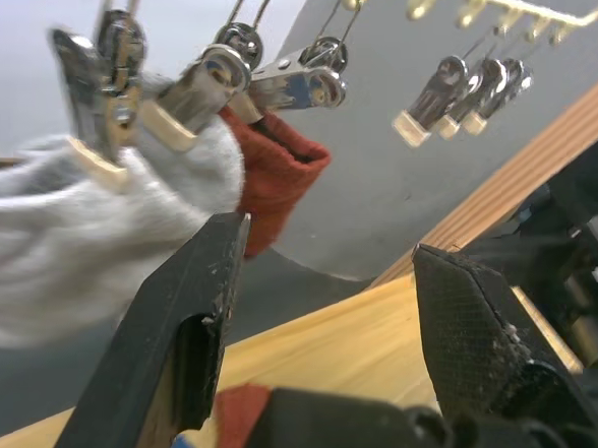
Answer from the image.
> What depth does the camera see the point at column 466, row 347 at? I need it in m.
0.074 m
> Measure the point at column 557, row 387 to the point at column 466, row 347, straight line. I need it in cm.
1.7 cm
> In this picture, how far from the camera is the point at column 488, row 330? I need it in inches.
2.7 in
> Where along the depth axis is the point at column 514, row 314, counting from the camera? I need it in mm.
70 mm
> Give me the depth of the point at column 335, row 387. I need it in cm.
33.0 cm
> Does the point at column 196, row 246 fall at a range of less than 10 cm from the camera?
yes
